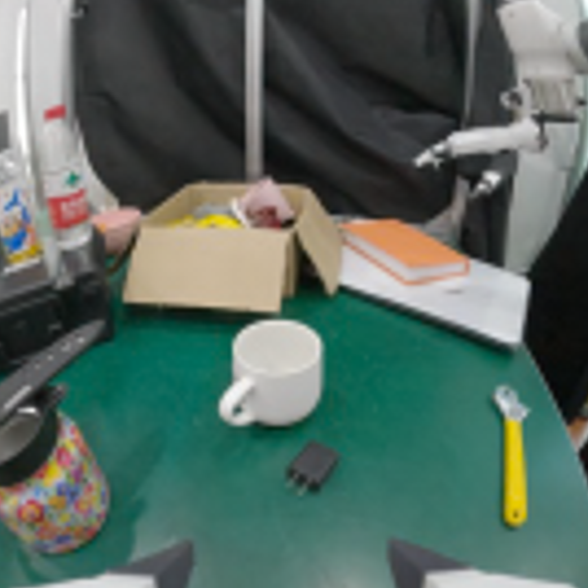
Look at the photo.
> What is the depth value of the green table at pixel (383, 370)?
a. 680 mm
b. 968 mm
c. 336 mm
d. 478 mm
d
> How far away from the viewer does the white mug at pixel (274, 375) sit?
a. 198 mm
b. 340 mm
b
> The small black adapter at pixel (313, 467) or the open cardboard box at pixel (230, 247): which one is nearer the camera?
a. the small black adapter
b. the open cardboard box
a
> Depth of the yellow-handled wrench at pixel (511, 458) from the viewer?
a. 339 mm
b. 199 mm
a
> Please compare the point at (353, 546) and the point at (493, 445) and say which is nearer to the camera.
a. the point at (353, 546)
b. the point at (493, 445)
a
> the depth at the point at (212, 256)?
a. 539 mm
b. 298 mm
a
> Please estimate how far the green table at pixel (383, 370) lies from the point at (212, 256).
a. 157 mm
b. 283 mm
b
